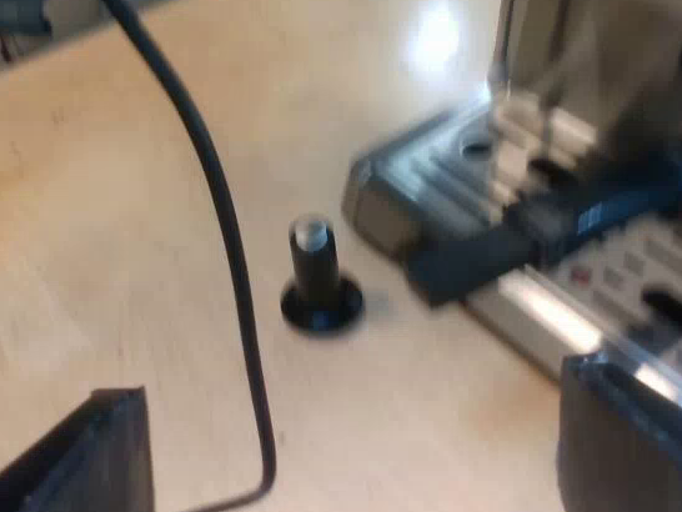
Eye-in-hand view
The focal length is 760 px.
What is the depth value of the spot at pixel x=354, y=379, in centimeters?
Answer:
43 centimeters.
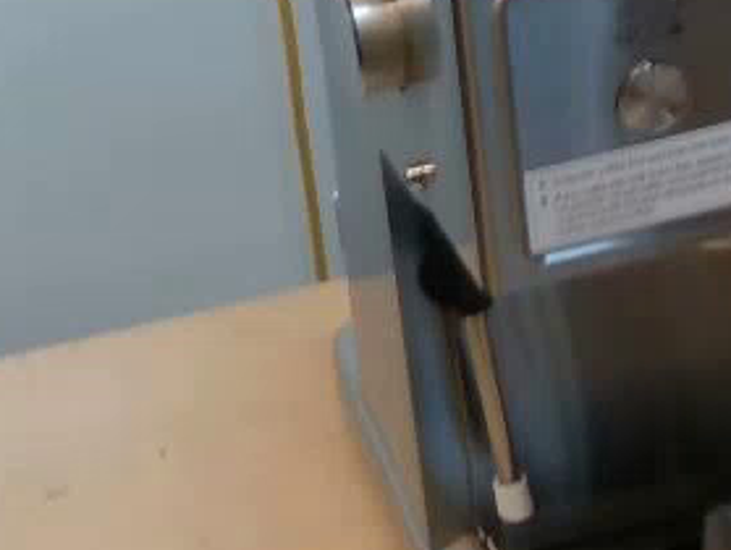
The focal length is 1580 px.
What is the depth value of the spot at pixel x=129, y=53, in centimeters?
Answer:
131 centimeters.
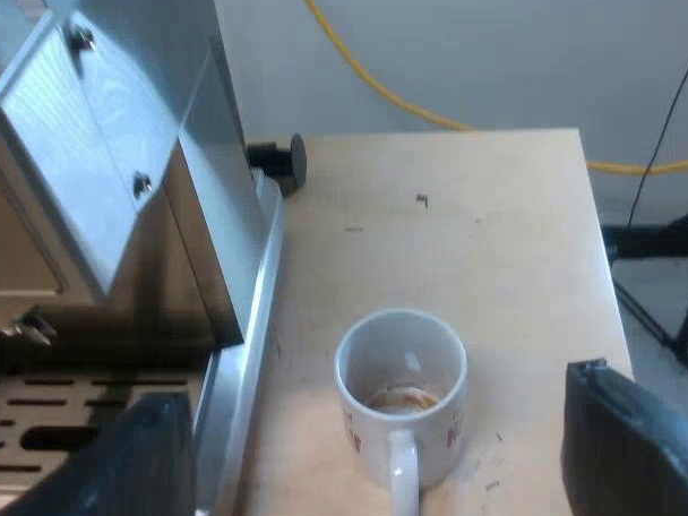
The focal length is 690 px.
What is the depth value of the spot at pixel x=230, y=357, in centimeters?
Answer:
49 centimeters.
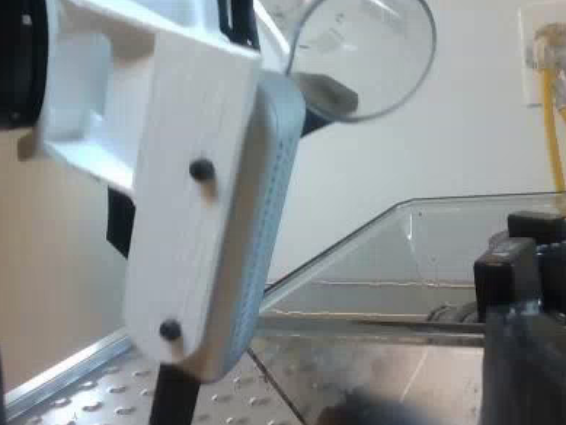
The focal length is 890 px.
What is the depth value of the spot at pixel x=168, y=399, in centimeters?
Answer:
24 centimeters.
